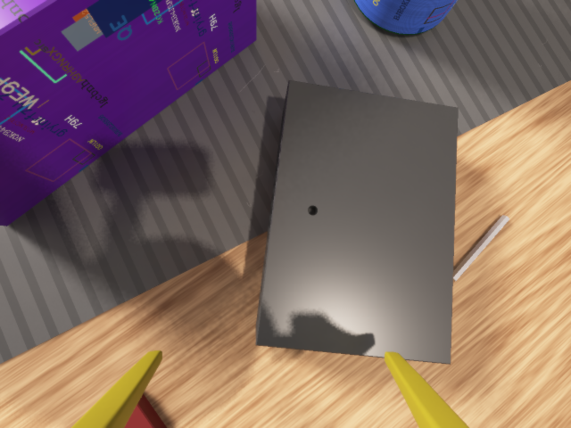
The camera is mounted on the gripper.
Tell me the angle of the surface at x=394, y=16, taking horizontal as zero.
90°
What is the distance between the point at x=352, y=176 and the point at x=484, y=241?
3.7 in
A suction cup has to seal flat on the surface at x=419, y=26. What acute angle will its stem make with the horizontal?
0°
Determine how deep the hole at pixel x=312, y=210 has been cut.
0.3 in
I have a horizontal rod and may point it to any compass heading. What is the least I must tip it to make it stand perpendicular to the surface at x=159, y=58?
0°
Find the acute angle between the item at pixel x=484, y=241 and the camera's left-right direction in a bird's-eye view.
44°
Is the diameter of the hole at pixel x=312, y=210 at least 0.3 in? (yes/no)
No
